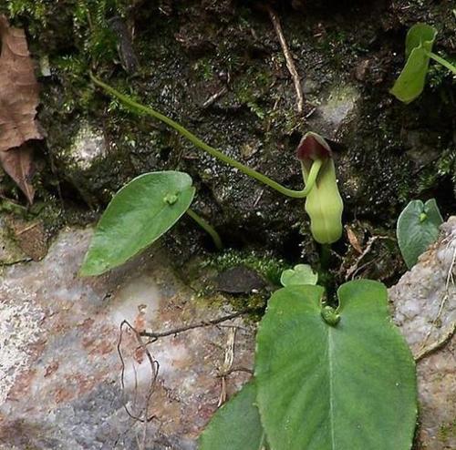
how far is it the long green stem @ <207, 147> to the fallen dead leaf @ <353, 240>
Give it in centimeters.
6.4 centimeters.
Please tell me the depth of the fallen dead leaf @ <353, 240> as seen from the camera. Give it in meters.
0.405 meters.
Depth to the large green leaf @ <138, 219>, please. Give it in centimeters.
39.6 centimeters.
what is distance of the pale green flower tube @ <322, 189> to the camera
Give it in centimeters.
39.0 centimeters.
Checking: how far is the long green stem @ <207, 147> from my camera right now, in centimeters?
39.1 centimeters.
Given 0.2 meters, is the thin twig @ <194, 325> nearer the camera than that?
No.
